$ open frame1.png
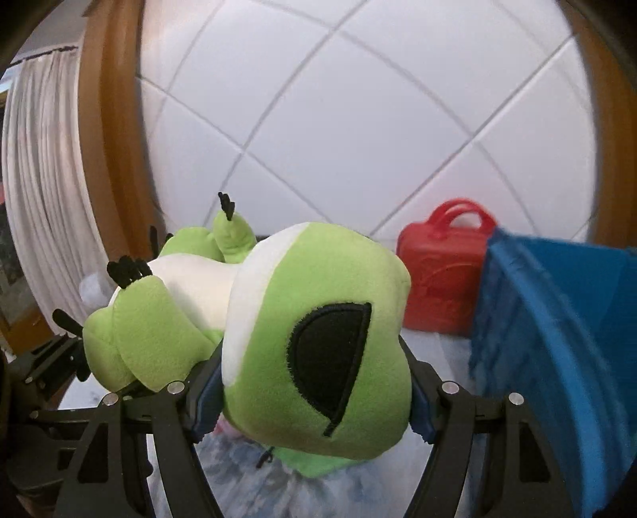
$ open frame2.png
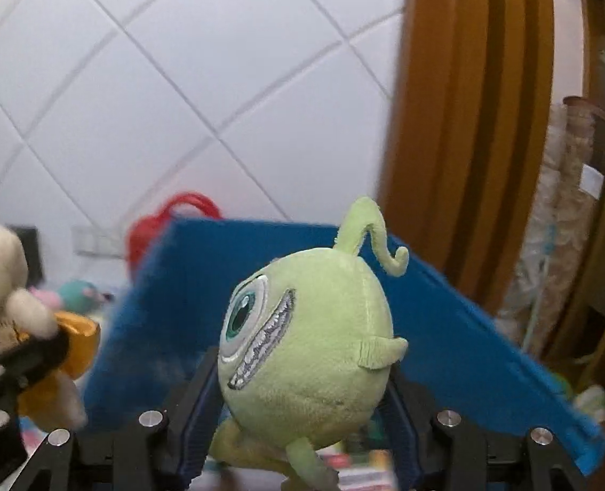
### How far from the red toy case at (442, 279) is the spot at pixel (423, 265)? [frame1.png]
Close to 0.049 meters.

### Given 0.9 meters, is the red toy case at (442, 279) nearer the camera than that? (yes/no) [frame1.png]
yes

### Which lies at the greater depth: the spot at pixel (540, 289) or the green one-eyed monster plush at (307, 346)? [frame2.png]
That would be the spot at pixel (540, 289).

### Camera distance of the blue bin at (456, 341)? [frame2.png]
Maybe 0.353 meters.

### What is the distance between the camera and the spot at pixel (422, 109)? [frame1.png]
Estimated at 0.425 meters.

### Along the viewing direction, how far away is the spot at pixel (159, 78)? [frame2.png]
0.688 meters, roughly.

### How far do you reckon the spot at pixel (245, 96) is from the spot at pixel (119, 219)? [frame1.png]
0.655 meters or so.

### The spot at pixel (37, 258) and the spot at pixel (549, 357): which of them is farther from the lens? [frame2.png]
The spot at pixel (549, 357) is deeper.

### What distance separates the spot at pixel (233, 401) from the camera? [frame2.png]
Depth: 0.088 meters.

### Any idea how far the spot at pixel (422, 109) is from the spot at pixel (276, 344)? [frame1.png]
My estimate is 0.578 meters.

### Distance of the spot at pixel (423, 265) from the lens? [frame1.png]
Close to 0.442 meters.

